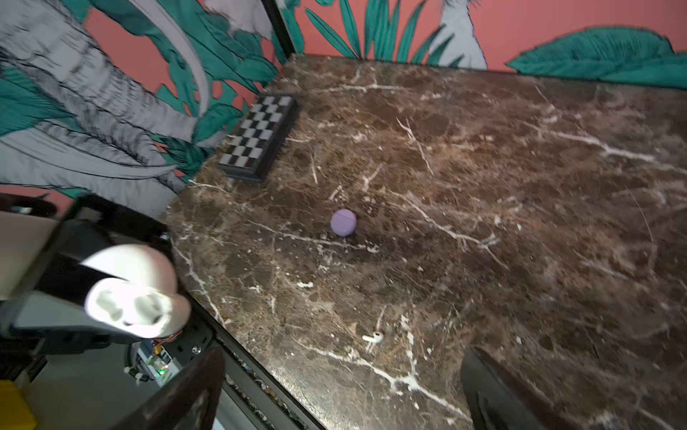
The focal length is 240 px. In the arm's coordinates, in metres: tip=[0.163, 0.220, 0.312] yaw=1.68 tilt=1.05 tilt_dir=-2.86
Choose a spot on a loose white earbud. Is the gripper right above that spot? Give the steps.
Loose white earbud: at (372, 338)
Where the gripper would land: (401, 378)
Gap right in the image ≈ -0.036 m
Gap up in the image ≈ 0.048 m
Image right, in the arm's axes = (cos(yaw), sin(yaw)) = (cos(1.68), sin(1.68)) = (-0.109, 0.994)
Image up, in the arm's axes = (-sin(yaw), cos(yaw)) = (-0.994, -0.109)
Move = gap right × image right + gap up × image up = -0.036 × (-0.109, 0.994) + 0.048 × (-0.994, -0.109) = (-0.044, -0.041) m
Target = tip + move = (0.163, 0.220) + (-0.044, -0.041) = (0.119, 0.179) m
Length of the move = √((-0.044)² + (-0.041)²) = 0.060 m
Lined up (within 0.02 m)? 0.060 ≥ 0.02, so no
